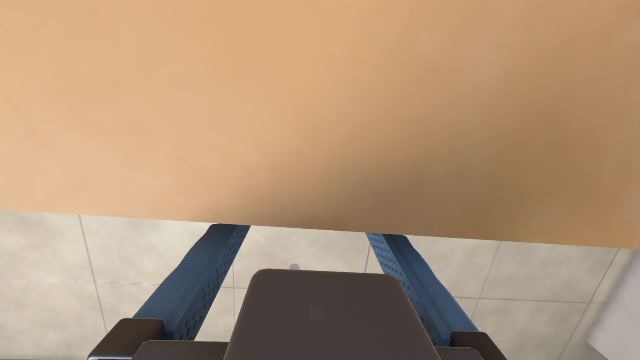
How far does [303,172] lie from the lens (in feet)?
0.253

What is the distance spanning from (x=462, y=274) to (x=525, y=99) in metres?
1.280

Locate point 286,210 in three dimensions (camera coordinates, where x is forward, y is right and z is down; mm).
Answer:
(81, -12, 11)

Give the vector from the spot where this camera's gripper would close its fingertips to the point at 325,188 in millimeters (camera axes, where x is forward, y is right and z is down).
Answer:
(-88, 9, -22)

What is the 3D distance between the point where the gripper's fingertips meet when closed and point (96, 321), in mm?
1526

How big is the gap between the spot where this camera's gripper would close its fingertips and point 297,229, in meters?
0.838

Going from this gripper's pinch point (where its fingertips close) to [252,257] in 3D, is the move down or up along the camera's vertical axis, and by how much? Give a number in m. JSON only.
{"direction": "down", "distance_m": 0.317}

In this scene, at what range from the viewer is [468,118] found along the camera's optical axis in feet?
0.243

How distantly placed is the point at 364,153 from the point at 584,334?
6.684ft

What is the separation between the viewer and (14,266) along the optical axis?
971mm

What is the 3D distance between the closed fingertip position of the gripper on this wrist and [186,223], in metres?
0.965

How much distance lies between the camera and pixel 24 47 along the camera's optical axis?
6.3cm

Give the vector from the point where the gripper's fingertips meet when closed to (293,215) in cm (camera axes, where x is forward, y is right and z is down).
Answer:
(-8.5, -0.2, -1.2)

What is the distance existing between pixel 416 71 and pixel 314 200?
0.170 ft

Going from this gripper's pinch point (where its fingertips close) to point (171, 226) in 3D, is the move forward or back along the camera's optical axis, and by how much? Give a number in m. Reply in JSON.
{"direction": "forward", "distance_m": 0.782}

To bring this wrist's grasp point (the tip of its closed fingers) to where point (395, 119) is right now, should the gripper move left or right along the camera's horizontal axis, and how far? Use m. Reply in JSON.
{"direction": "right", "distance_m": 0.031}

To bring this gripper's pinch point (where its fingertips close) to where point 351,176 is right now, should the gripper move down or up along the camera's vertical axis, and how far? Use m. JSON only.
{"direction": "up", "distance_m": 0.026}

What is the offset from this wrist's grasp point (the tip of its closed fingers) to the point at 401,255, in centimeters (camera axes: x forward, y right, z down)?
(-5.5, 4.7, 1.2)

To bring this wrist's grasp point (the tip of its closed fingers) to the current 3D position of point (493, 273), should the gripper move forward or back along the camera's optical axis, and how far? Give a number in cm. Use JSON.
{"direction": "forward", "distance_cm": 93.0}

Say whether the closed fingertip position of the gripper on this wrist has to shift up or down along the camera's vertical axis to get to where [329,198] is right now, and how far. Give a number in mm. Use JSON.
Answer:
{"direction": "up", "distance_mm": 19}
